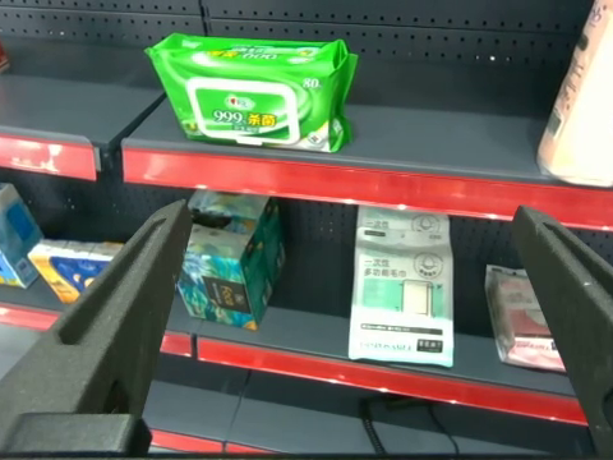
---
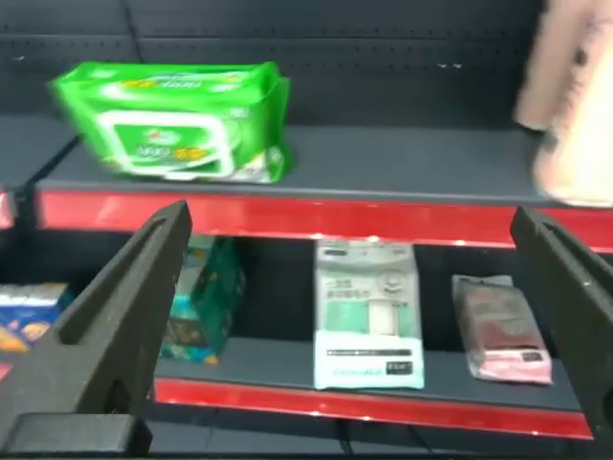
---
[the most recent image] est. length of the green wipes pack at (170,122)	0.188 meters.
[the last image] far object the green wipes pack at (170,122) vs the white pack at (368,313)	The white pack.
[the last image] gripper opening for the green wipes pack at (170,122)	0.102 meters.
